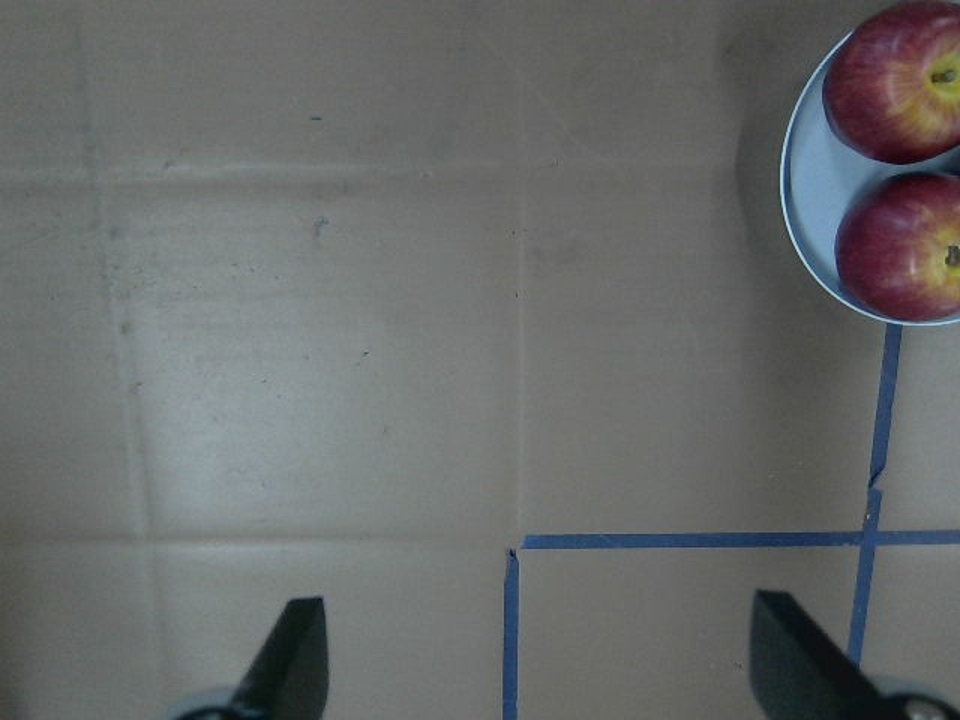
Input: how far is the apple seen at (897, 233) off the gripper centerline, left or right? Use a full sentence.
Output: Measured left/right from the fingertips, the apple seen at (897, 233) sits 20.0 cm to the right.
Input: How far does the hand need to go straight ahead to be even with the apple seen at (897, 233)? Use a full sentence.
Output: The remaining forward travel before the fingers are even with the apple seen at (897, 233) is 21.0 cm.
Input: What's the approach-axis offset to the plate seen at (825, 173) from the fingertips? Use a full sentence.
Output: Along the tool axis, the plate seen at (825, 173) sits beyond the tool tip by 26.1 cm.
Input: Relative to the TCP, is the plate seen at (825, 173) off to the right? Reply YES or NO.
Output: YES.
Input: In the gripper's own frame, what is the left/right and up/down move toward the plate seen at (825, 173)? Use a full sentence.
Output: To center the plate seen at (825, 173) on the tool axis, the gripper moves 18.6 cm to the right and 13.8 cm up.
